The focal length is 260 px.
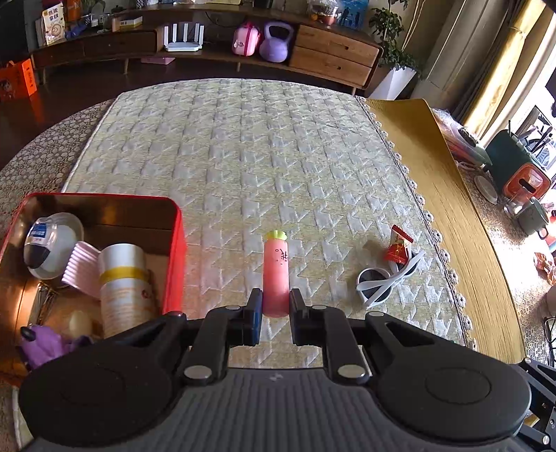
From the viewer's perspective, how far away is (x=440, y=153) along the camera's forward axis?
0.489 metres

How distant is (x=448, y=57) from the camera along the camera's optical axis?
3.777ft

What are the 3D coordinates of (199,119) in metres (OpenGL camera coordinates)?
(-0.124, 0.171, -0.384)

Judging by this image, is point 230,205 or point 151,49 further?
point 151,49

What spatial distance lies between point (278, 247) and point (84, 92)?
1830 millimetres

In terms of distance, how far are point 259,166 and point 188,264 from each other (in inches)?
6.58

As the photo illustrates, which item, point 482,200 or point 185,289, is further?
point 482,200

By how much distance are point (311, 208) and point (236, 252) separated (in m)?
0.111

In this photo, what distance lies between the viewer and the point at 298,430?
0.042 meters

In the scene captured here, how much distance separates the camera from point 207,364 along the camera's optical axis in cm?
6.0

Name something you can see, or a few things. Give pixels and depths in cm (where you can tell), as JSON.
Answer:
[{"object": "pink tube", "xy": [275, 279], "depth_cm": 14.3}, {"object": "open red tin", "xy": [173, 251], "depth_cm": 18.8}, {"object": "patterned cloth", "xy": [243, 157], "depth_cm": 35.0}, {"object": "blue label", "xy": [39, 230]}, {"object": "yellow band", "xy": [122, 279]}]

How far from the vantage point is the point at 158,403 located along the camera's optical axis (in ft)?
0.146

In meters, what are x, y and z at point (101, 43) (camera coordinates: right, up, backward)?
(-1.135, 1.202, -1.094)

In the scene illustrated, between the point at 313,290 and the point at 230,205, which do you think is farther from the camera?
the point at 230,205

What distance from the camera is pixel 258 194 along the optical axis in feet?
1.041

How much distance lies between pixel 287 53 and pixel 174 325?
1.660 meters

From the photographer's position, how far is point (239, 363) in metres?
0.203

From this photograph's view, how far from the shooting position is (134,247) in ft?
0.642
